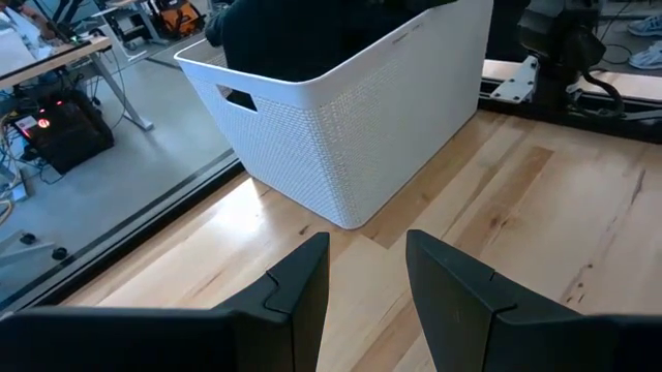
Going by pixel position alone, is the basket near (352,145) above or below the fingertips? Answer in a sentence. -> In the picture, the basket near (352,145) is above the fingertips.
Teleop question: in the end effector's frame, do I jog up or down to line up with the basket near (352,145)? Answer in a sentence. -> Go down.
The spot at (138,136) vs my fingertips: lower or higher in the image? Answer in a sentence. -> In the image, the spot at (138,136) appears higher than the fingertips.
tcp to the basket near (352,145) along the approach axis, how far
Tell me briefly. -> The basket near (352,145): 26.5 cm.
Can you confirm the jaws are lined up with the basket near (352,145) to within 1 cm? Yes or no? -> No
